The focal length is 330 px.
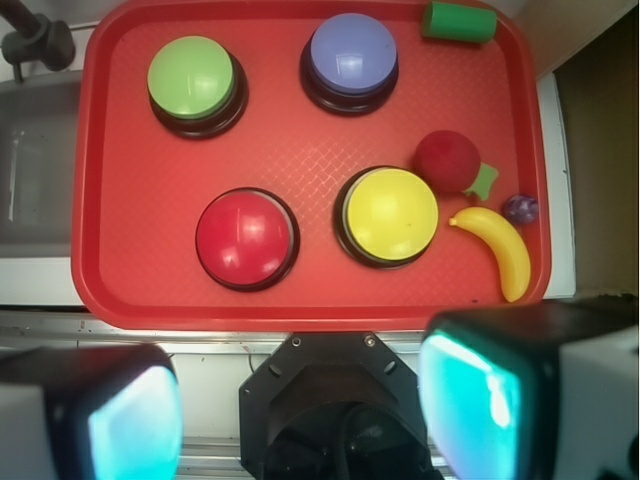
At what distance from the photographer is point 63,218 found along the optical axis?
0.905ft

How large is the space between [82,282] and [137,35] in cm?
22.3

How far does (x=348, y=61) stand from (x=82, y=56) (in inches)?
9.58

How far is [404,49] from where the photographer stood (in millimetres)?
288

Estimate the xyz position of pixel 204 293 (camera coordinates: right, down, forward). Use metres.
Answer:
(-0.083, 0.040, 0.273)

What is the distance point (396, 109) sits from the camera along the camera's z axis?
0.933ft

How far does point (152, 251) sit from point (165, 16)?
0.21 meters

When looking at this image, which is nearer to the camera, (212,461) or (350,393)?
(350,393)

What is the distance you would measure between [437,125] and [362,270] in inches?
5.67

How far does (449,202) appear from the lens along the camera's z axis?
280mm

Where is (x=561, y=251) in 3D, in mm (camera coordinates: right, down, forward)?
(235, 6, 286)

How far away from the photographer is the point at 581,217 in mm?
281

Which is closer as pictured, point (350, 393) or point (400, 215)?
point (350, 393)

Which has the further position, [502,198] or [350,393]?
[502,198]

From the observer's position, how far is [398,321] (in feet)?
0.87

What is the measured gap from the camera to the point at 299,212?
0.911 ft

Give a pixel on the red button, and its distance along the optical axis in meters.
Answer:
[244, 238], 0.242 meters

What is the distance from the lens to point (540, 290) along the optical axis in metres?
0.27
